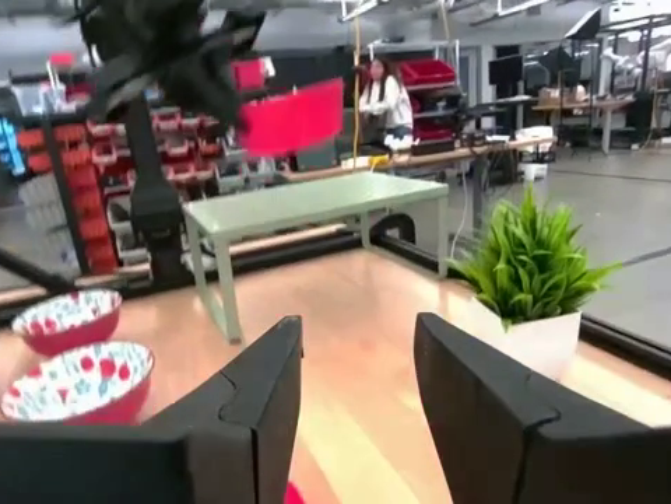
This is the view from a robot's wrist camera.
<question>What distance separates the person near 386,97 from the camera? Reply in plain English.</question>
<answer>Relative to the camera, the person near 386,97 sits at a depth of 3.23 meters.</answer>
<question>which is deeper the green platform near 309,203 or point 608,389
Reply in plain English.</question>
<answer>Between the green platform near 309,203 and point 608,389, the object deeper in the scene is the green platform near 309,203.</answer>
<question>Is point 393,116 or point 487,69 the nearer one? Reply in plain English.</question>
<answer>For point 393,116 versus point 487,69, closer to the camera is point 393,116.</answer>
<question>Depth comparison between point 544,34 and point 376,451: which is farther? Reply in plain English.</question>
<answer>In terms of distance to the camera, between point 544,34 and point 376,451 the larger belongs to point 544,34.</answer>
